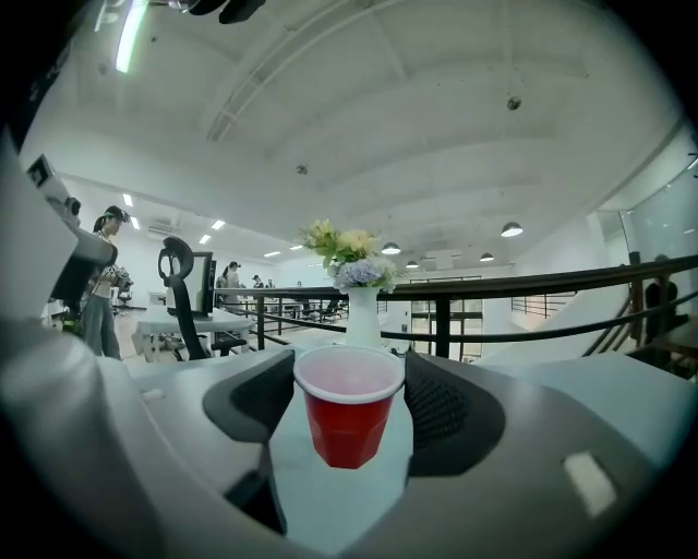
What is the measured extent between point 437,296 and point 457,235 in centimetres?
564.5

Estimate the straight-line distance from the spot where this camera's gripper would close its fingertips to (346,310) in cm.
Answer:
544.6

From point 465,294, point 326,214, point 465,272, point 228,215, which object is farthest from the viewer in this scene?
point 465,272

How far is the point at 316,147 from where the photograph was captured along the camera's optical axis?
2587mm

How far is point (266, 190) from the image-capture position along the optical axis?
9.766 ft

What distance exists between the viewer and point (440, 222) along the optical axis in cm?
460.7

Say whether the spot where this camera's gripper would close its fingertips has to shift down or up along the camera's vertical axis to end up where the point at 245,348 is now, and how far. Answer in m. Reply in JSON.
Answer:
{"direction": "down", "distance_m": 0.502}

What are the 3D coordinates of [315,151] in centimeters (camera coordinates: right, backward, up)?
(-65.3, -265.9, 230.5)

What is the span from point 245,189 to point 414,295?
3421mm

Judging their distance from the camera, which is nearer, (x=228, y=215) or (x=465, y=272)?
(x=228, y=215)

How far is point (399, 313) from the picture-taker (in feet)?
23.593

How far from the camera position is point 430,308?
22.519 feet

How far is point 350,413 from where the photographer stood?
6.3 centimetres

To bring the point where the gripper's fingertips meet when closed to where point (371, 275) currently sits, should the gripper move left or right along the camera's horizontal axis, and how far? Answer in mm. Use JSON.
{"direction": "right", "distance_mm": 48}

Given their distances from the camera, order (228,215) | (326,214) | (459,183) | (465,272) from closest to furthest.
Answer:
(228,215)
(459,183)
(326,214)
(465,272)

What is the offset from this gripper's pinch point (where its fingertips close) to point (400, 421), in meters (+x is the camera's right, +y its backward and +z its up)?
(0.092, -0.111, -0.198)

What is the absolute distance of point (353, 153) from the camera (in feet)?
9.068

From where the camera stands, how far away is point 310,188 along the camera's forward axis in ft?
12.134

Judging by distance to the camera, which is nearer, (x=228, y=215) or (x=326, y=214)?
(x=228, y=215)

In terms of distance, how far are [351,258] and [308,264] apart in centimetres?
631.6

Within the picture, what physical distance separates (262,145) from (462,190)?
4491mm

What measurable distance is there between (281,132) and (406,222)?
4.029 meters

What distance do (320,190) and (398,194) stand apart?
197.9 centimetres

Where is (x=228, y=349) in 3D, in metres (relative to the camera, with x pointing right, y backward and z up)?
(-0.778, -0.859, -0.486)

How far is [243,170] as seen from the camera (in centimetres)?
245.9

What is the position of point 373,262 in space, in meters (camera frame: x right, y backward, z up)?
(0.046, -0.323, 0.022)

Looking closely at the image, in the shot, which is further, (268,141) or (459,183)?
(459,183)
